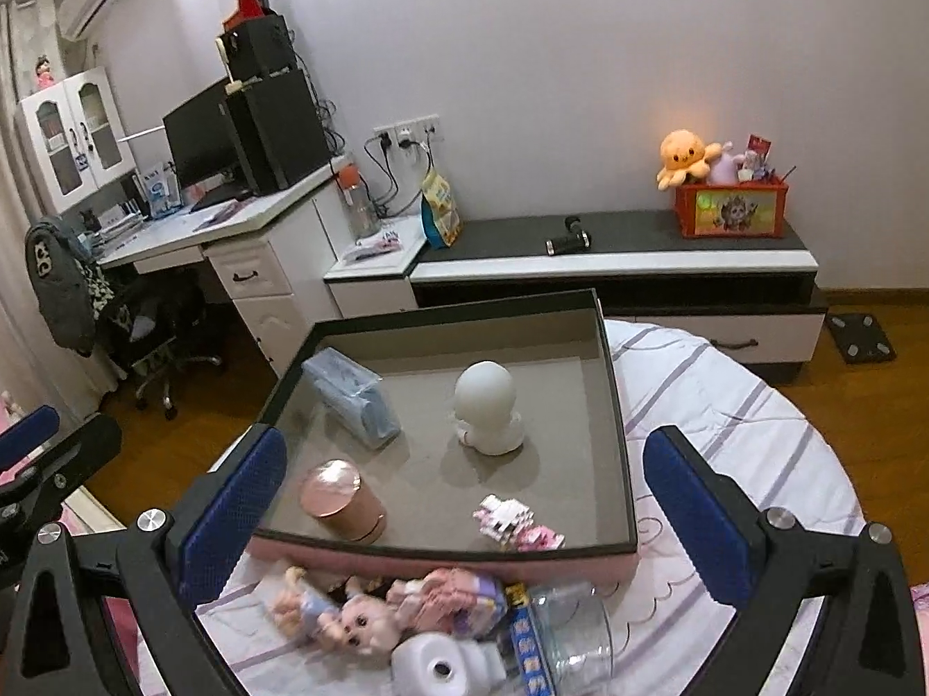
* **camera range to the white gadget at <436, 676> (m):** 0.147
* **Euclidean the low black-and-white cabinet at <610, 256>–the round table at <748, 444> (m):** 0.882
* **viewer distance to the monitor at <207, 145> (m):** 1.400
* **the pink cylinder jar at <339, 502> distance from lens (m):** 0.240
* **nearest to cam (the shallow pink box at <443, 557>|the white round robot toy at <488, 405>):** shallow pink box
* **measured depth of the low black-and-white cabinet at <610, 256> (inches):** 42.4
